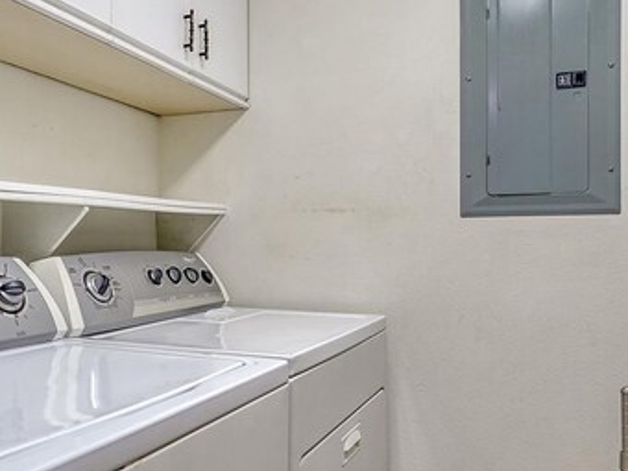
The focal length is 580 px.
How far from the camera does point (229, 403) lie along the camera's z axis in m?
0.82

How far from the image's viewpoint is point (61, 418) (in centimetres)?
65

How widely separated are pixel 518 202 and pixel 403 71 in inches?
20.8

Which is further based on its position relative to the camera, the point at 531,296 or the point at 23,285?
the point at 531,296

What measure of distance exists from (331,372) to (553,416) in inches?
30.7

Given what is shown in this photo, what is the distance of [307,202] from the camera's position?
1921 millimetres

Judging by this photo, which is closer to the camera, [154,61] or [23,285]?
[23,285]

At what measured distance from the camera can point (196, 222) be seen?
2.05 metres

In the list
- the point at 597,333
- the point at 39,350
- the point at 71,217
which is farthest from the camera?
the point at 597,333

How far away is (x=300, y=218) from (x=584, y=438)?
1037mm

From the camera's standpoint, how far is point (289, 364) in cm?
103

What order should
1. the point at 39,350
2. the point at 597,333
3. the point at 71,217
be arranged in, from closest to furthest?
the point at 39,350 < the point at 71,217 < the point at 597,333

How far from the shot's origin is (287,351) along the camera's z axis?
1108 mm

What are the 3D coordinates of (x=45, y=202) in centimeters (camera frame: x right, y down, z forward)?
(-60, -7, 124)

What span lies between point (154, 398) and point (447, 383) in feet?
4.01

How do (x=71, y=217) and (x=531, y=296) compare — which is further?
(x=531, y=296)

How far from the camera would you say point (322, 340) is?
1274mm

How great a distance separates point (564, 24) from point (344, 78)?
638 mm

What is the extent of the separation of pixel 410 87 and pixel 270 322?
844mm

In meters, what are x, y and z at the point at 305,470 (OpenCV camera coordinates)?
(-0.02, 0.45, 1.10)

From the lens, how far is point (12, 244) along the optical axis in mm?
1445

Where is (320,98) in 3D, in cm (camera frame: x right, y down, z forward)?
(2, -45, 191)

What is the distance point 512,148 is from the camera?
1.71m
